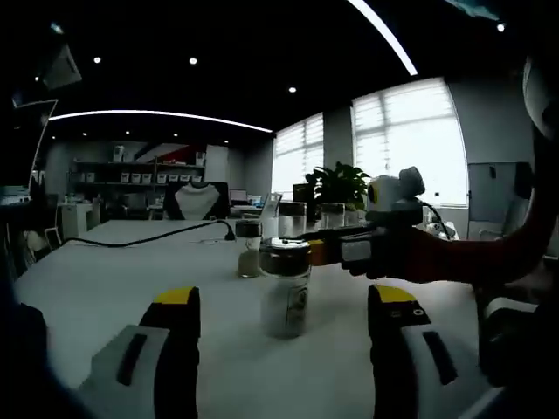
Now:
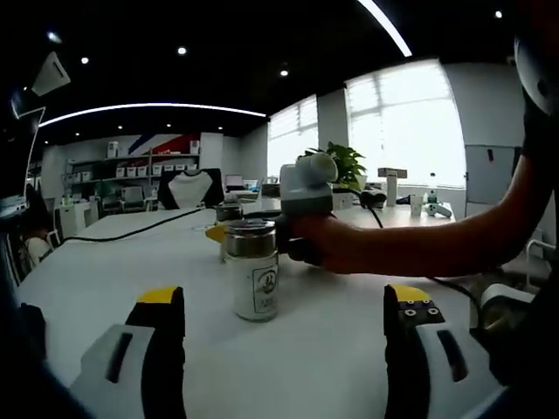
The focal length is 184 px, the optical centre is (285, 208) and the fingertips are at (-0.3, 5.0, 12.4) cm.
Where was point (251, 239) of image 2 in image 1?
[287, 258]
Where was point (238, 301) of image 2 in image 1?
[266, 318]
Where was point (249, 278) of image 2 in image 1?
[283, 295]
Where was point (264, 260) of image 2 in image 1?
[298, 278]
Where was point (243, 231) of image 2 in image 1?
[279, 250]
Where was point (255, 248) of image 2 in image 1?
[291, 266]
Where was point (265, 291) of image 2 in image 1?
[297, 308]
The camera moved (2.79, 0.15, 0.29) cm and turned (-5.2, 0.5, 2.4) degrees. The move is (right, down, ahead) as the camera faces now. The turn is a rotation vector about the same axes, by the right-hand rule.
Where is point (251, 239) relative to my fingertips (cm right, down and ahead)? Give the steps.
Same point in image 1: (287, 258)
Lens distortion: small
With the camera's turn undone = (287, 258) rotated by (5.2, -0.5, -2.4) degrees = (287, 240)
Shift in x = 287 − 251 = 36 px
Pixels from centre = 287 − 285 = 2 px
Depth = (focal length × move right − pixels from centre × move ahead) / shift = (184 × 2.79 − 2 × 0.29) / 36 = (513.36 − 0.58) / 36 = 512.78 / 36 = 14.2 cm
Right of the camera = (x − centre x) × depth / focal length = (251 − 285) × 14.2 / 184 = -2.6 cm
Down from the camera = (y − centre y) × depth / focal length = (239 − 208) × 14.2 / 184 = 2.4 cm
Offset = (right, down, depth) − fingertips = (-2.6, 2.4, 14.2) − (-0.3, 5.0, 12.4) = (-2.3, -2.6, 1.8) cm
Between the fingers? no
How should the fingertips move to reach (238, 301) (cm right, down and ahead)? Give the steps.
Same point in image 1: (266, 318)
Lens distortion: too large to triangulate
Depth ≈ 14.3 cm
Right of the camera ≈ -4.1 cm
Down from the camera ≈ 8.2 cm
Offset = (right, down, depth) − fingertips = (-4.1, 8.2, 14.3) − (-0.3, 5.0, 12.4) = (-3.8, 3.2, 1.9) cm
Between the fingers? no
